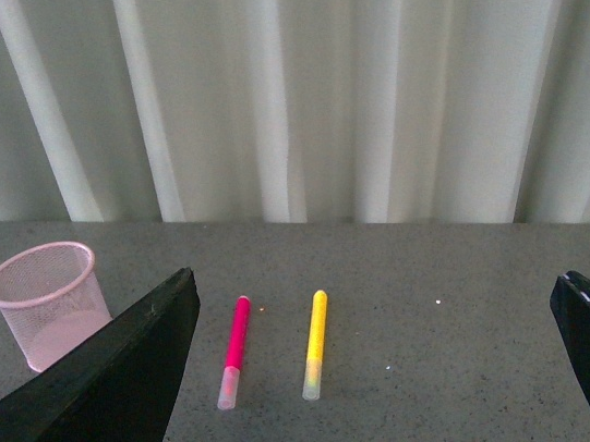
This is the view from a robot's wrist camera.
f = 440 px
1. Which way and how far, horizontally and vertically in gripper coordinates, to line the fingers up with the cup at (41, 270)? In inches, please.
11.4 inches to the left; 8.2 inches down.
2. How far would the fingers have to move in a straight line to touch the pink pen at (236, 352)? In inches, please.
14.4 inches.
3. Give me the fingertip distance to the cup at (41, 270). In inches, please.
16.9 inches.
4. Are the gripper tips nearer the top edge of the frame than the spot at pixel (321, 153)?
No.
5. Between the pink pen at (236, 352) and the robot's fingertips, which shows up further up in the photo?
The robot's fingertips.
